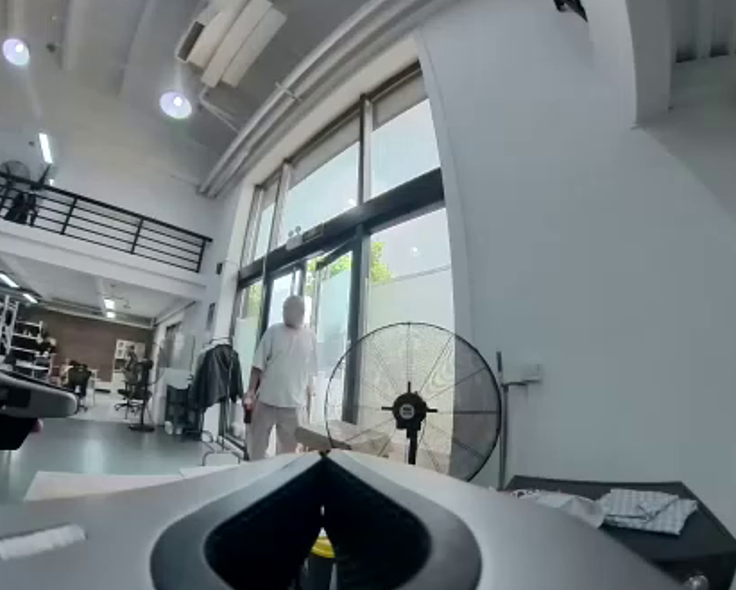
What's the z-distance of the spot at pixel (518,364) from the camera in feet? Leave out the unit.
3.8
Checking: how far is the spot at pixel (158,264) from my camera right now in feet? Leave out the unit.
12.4
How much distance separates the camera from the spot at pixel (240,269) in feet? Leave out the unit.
13.2
